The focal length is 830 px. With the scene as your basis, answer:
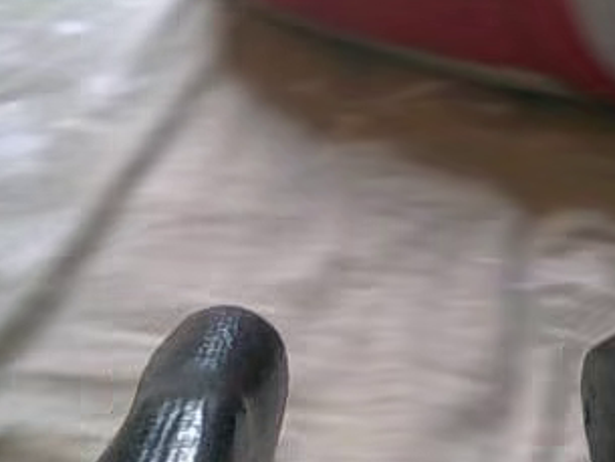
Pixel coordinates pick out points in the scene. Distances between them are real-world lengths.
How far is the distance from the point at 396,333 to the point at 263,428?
393 mm

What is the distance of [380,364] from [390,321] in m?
0.035

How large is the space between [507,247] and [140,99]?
11.34 inches

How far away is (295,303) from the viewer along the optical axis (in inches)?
19.04

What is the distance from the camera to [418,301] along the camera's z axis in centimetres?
49.2

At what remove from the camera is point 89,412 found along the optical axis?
416 millimetres

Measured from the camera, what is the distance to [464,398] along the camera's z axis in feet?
1.437

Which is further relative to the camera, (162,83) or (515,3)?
(162,83)

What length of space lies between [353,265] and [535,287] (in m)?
0.118

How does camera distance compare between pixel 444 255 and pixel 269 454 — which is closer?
pixel 269 454

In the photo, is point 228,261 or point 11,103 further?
point 11,103

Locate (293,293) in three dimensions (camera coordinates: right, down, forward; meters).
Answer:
(-0.008, 0.038, 0.490)

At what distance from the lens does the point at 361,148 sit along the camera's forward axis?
23.57 inches

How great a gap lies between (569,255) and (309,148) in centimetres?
19.9

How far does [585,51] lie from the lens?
0.587 m

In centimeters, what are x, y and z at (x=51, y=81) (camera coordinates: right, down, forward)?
(-18.7, -10.8, 62.4)

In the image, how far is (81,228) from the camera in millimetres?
516

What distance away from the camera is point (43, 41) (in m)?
0.662

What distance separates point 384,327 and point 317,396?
66 millimetres

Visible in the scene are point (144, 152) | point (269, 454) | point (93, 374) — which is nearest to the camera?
point (269, 454)

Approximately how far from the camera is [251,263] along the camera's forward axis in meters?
0.506

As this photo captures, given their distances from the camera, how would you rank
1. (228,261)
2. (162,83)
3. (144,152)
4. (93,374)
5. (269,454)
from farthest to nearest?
(162,83) > (144,152) > (228,261) > (93,374) > (269,454)

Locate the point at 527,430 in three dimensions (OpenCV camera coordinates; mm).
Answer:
(120, 109, 424)
